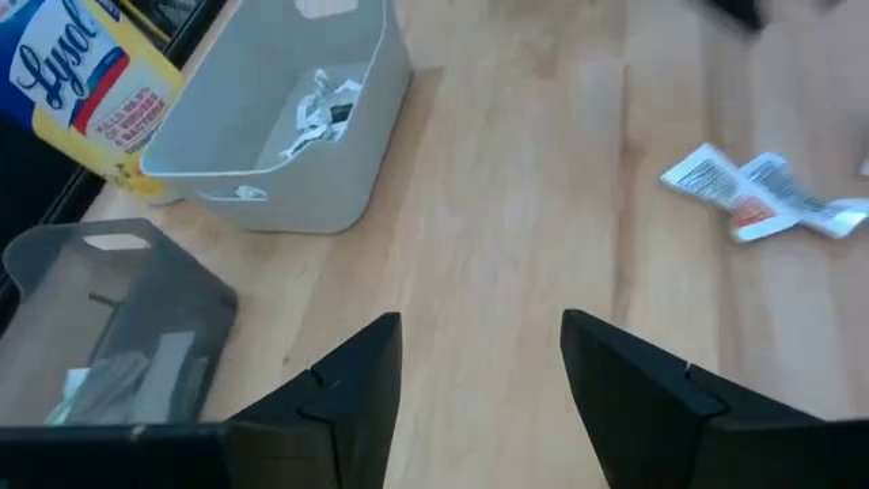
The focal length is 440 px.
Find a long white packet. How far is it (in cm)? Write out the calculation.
Pixel: (704, 175)
Endpoints: (684, 160), (772, 233)
Apparent span = sqrt((772 - 684)^2 + (233 - 160)^2) = 114 px
Physical span: about 5.9 cm
Distance from the camera = focal length * physical span / apparent span = 440 * 5.9 / 114 = 22.8 cm
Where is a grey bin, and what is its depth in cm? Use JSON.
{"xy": [227, 129], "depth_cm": 35.1}
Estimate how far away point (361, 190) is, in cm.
30.5
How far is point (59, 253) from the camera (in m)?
0.30
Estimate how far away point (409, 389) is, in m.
0.24
